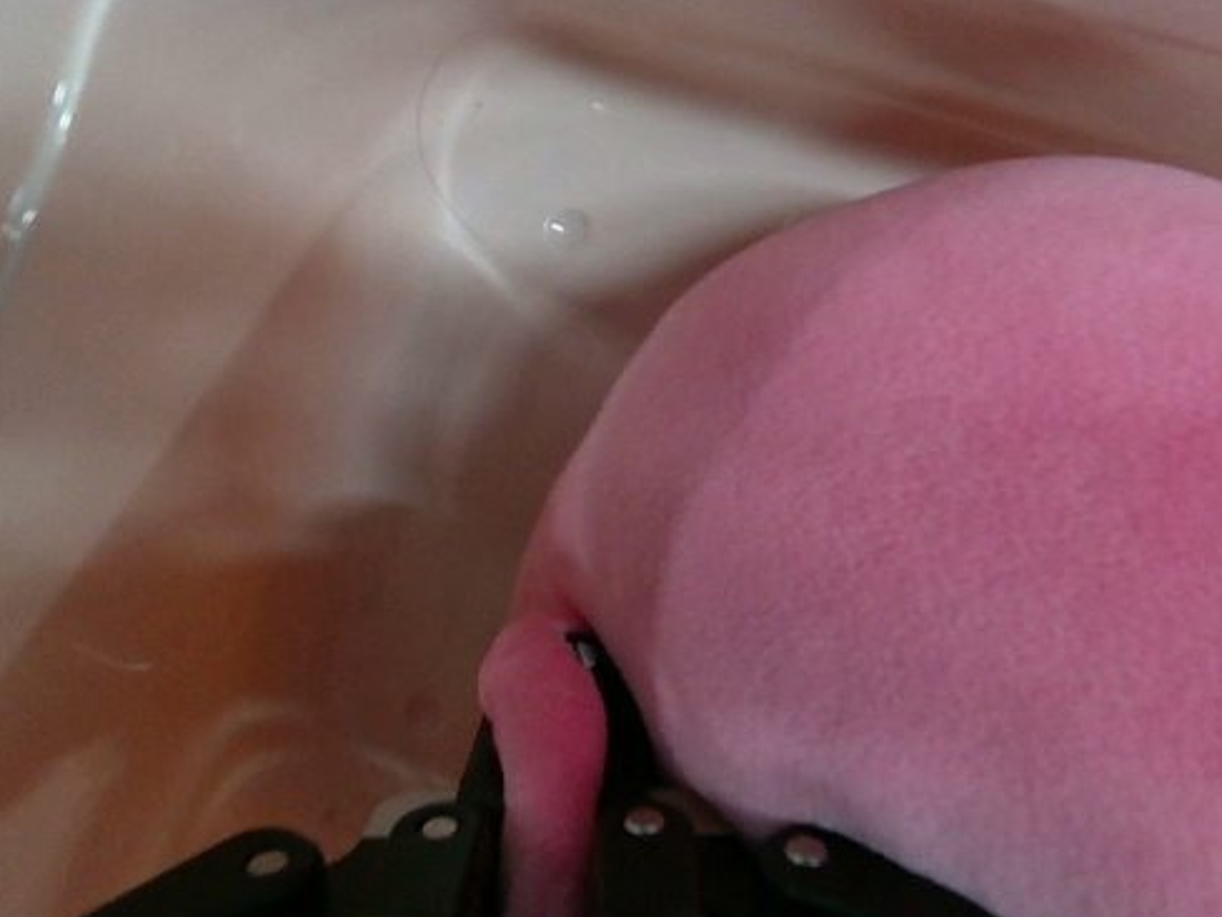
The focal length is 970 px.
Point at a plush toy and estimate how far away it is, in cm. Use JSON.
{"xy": [982, 534], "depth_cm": 11.2}
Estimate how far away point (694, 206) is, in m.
0.201
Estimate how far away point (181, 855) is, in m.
0.184
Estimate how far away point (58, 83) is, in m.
0.131
